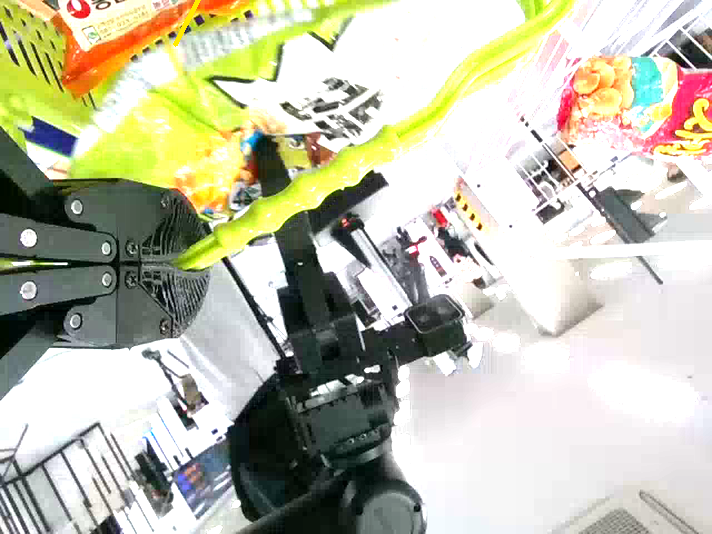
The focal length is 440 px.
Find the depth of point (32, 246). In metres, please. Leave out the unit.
0.106
